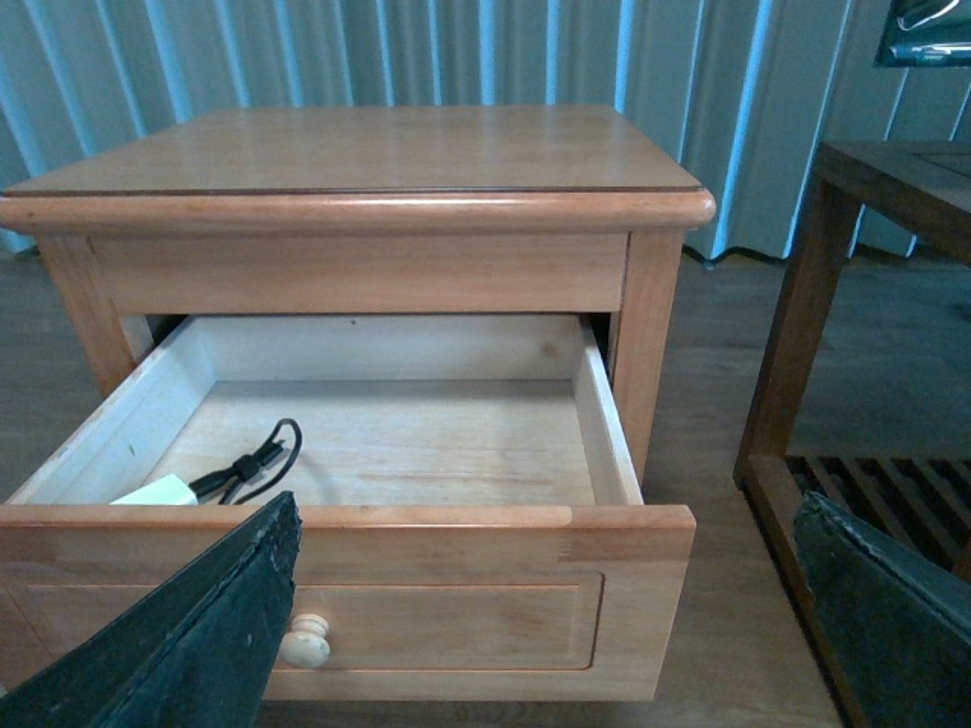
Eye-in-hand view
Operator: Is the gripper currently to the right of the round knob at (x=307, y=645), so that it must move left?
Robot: Yes
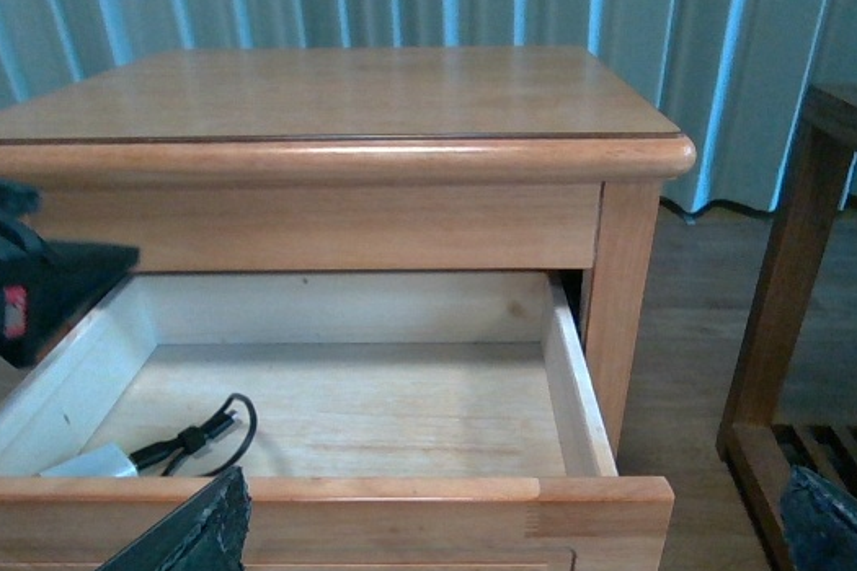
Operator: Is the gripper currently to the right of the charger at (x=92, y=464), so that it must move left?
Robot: Yes
